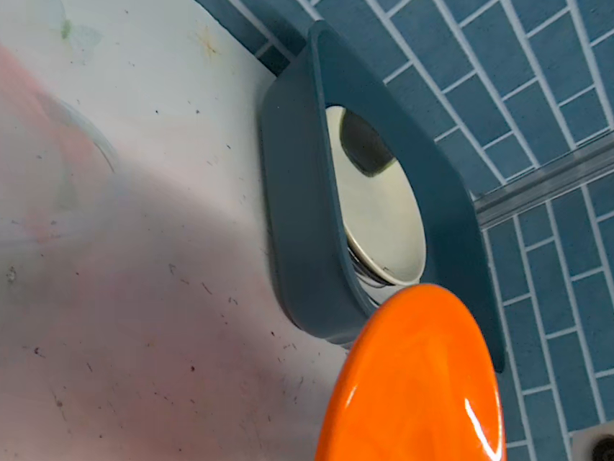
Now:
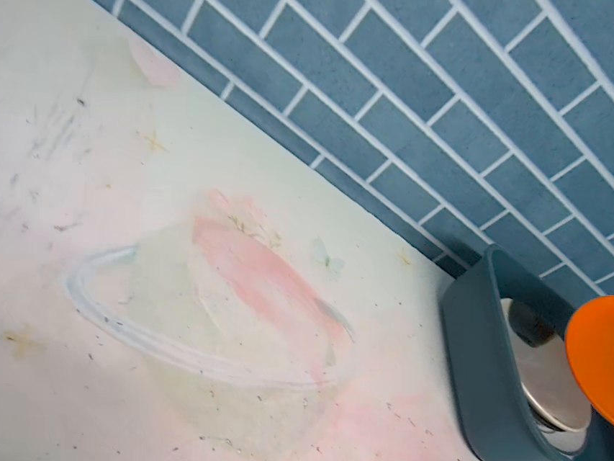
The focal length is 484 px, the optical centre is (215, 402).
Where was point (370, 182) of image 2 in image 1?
out of view
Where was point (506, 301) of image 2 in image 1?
[335, 110]
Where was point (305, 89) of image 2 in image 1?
out of view
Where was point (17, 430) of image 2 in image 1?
out of view
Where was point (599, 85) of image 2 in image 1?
out of view
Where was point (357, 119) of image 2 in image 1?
out of view
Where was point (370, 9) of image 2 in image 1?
out of view
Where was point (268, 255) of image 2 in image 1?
out of view
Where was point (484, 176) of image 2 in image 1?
out of view
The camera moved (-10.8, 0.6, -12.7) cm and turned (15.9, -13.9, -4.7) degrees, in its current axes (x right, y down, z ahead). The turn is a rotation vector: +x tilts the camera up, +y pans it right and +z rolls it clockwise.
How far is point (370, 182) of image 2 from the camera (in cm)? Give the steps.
Match in image 1: out of view, so can't triangulate
Depth by eye ≈ 56.6 cm
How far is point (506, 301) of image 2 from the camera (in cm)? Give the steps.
Match in image 1: (335, 110)
Lens distortion: small, but non-square pixels can throw off triangulation
Depth by eye ≈ 53.9 cm
